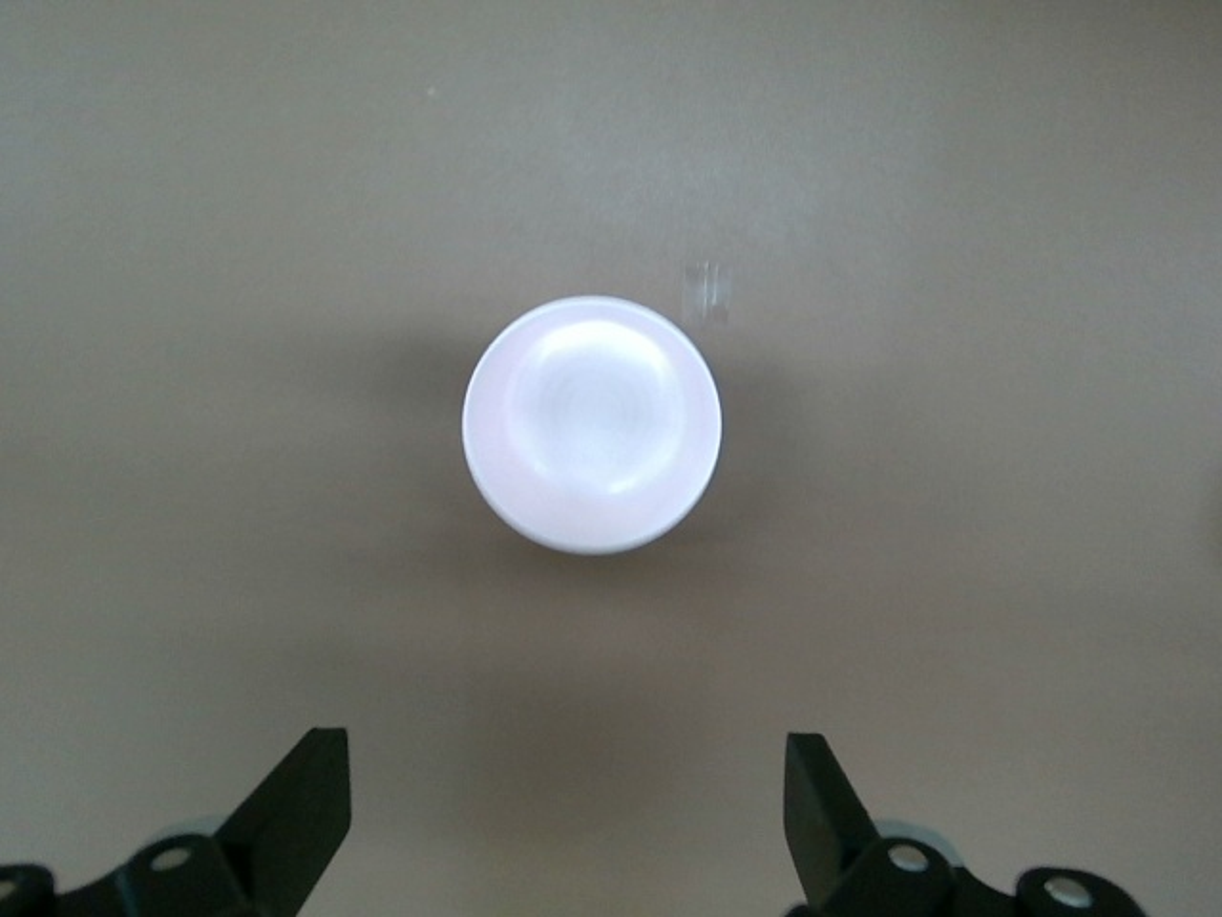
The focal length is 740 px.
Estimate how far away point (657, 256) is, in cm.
36.6
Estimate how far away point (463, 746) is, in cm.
42.6
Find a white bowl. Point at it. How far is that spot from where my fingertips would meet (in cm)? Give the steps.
Where the fingertips would meet: pixel (570, 746), depth ≈ 16.4 cm
White bowl: pixel (592, 411), depth ≈ 38.3 cm
Ahead = object depth - fingertip depth = 38.3 - 16.4 = 21.9 cm
Right of the fingertips ≈ -0.2 cm
Down from the fingertips ≈ -9.1 cm
Straight-line distance = sqrt(ahead^2 + right^2 + down^2) = sqrt(21.9^2 + (-0.2)^2 + (-9.1)^2) = 23.7 cm
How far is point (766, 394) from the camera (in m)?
0.383
